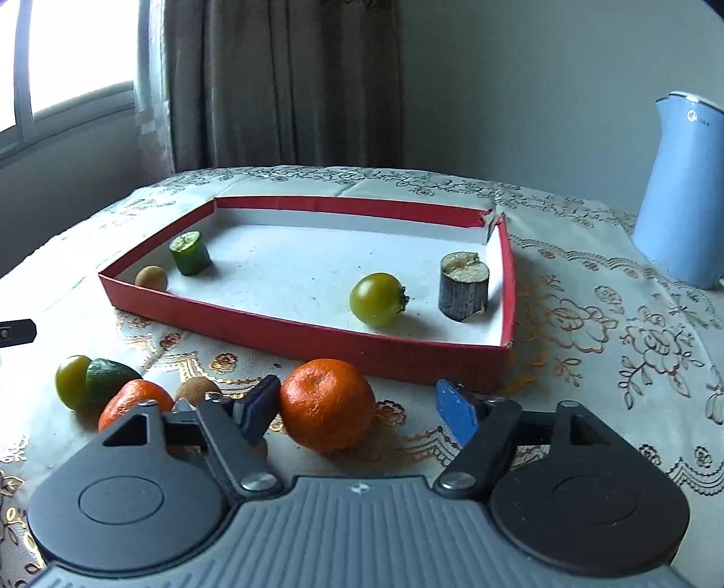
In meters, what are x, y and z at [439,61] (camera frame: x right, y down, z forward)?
(0.280, -0.840, 0.941)

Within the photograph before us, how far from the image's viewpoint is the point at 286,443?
0.500 feet

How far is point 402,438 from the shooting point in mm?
154

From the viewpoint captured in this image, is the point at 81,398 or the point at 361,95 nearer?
the point at 81,398

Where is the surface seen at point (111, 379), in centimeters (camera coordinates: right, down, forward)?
(-14.1, 4.4, 15.2)

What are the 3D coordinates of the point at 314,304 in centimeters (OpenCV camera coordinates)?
(-3.2, 0.2, 24.3)

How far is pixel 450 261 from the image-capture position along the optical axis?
222 mm

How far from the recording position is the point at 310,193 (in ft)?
1.501

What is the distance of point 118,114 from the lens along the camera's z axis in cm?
65.0

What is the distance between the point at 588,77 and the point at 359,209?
2.978ft

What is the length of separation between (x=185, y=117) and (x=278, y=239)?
60.8 cm

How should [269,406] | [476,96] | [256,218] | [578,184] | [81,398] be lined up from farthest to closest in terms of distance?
[476,96] → [578,184] → [256,218] → [81,398] → [269,406]

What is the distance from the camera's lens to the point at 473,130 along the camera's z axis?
0.992 metres

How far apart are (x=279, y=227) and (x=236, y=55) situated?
2.149 feet

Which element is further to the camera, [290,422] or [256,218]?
[256,218]

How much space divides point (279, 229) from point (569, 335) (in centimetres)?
29.2

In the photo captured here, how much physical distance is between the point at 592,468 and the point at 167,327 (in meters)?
0.258

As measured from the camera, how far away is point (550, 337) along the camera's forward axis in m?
0.206

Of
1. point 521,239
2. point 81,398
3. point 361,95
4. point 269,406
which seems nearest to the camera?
point 269,406

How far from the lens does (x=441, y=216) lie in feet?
1.018

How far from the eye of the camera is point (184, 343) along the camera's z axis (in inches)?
8.28

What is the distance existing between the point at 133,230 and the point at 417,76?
3.601 feet

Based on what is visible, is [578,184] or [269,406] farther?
[578,184]
